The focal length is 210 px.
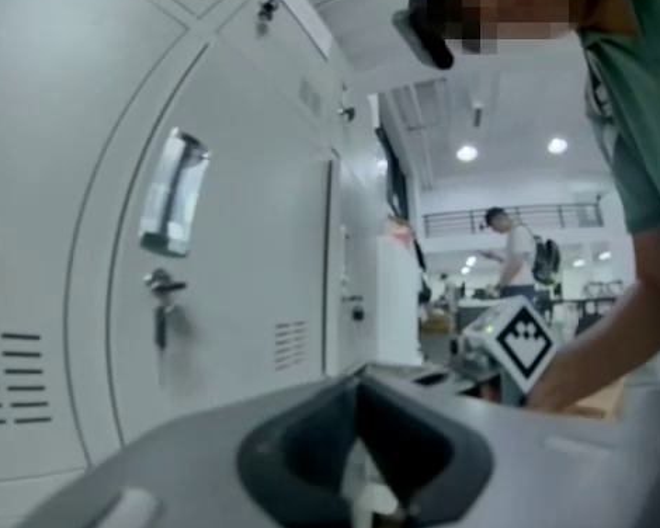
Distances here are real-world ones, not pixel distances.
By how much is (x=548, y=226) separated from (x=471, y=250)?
8.169 ft

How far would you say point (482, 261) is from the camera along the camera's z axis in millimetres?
5281

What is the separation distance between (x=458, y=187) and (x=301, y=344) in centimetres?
719.7

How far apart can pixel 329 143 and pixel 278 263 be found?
0.28 meters

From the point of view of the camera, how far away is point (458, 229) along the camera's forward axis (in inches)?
222.47

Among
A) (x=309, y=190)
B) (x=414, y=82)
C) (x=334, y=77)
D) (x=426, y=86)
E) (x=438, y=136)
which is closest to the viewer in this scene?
(x=309, y=190)

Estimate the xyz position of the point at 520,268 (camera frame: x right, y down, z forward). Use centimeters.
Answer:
(157.9, 2.6, 136.9)

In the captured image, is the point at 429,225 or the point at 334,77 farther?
the point at 429,225

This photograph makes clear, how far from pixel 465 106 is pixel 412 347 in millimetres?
5459

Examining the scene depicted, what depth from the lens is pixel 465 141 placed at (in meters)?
4.55

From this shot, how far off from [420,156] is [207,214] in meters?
6.34

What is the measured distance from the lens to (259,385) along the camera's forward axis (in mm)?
221

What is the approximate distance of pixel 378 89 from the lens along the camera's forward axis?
4.307ft

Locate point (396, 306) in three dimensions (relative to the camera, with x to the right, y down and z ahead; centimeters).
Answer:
(21.8, 14.2, 66.7)

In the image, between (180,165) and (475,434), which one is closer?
(475,434)

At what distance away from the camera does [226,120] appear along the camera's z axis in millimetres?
203

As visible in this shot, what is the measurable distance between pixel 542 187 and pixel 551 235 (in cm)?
148.0

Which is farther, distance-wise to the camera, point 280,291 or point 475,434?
point 280,291

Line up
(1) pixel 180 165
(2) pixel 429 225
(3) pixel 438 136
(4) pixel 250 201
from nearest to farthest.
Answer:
1. (1) pixel 180 165
2. (4) pixel 250 201
3. (3) pixel 438 136
4. (2) pixel 429 225

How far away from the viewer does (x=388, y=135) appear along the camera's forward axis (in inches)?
170.92

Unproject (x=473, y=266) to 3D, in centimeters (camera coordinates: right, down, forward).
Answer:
(420.3, 3.1, 539.8)

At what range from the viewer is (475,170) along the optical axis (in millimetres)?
5436

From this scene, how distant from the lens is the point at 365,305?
19.88 inches
